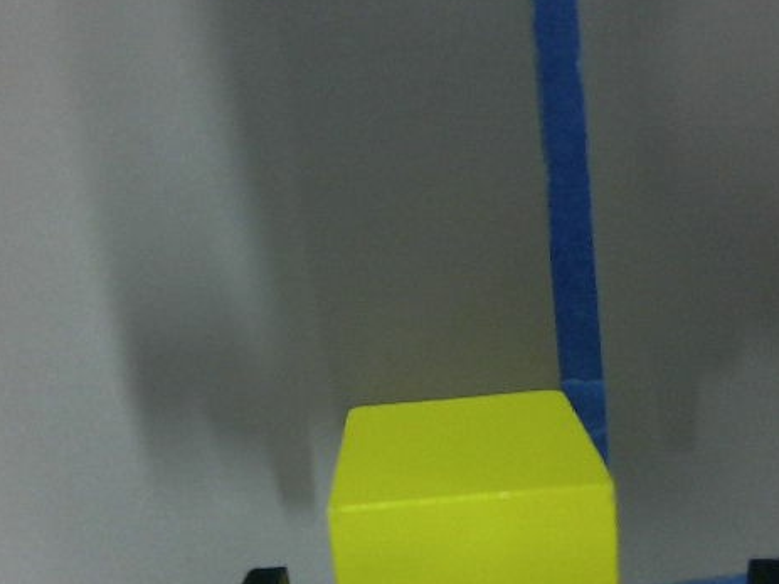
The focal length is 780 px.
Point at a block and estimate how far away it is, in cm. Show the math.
Position in the image: (473, 529)
Endpoints: (333, 557), (614, 546)
Size in the image = sqrt((614 - 333)**2 + (557 - 546)**2) = 281 px
Physical size ~ 4.9 cm
Depth = focal length * physical size / size in the image = 780 * 4.9 / 281 = 13.6 cm
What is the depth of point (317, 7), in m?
0.161
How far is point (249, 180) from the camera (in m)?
0.168
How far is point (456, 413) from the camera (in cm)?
17.2
